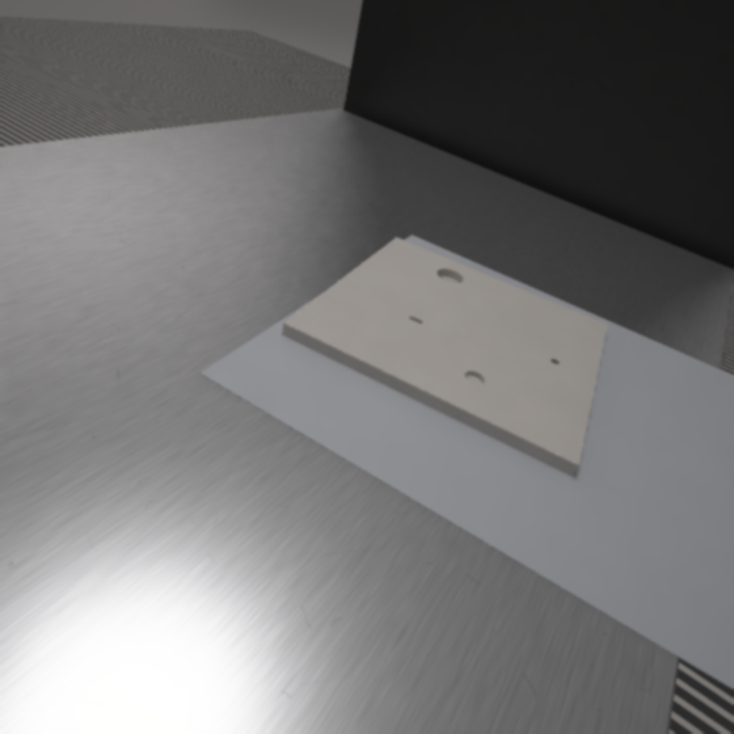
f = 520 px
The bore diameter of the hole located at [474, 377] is 0.6 in.
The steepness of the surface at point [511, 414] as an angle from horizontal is 0 deg.
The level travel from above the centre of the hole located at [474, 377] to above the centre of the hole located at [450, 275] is 5.9 in.
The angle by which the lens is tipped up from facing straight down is 53 deg.
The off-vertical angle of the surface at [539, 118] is 0 deg.
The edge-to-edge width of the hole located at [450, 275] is 1.0 in.
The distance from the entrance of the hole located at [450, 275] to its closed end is 0.3 in.
